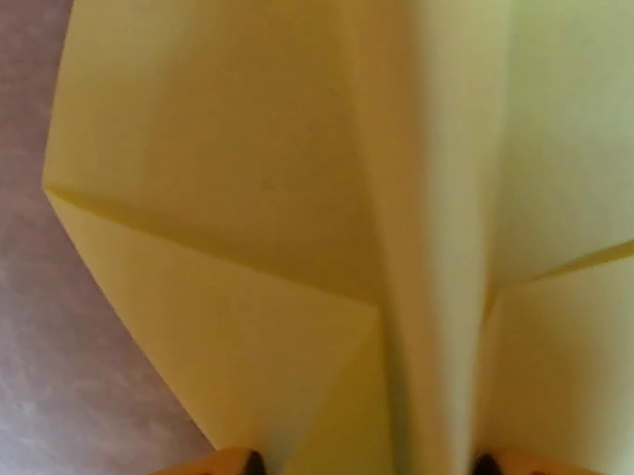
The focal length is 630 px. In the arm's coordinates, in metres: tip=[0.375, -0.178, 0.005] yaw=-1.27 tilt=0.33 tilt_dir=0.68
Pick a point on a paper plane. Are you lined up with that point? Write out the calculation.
Paper plane: pixel (430, 26)
Spot straight below the gripper: (322, 445)
Gap right in the image ≈ 0.014 m
Gap up in the image ≈ 0.064 m
Image right, in the arm's axes = (cos(yaw), sin(yaw)) = (cos(-1.27), sin(-1.27)) = (0.296, -0.955)
Image up, in the arm's axes = (-sin(yaw), cos(yaw)) = (0.955, 0.296)
Move = gap right * image right + gap up * image up = 0.014 * (0.296, -0.955) + 0.064 * (0.955, 0.296) = (0.065, 0.006) m
New position = tip + move = (0.375, -0.178) + (0.065, 0.006) = (0.440, -0.172) m
Distance to move = sqrt(0.065^2 + 0.006^2) = 0.065 m
Lined up (within 0.02 m)? 0.065 >= 0.02, so no
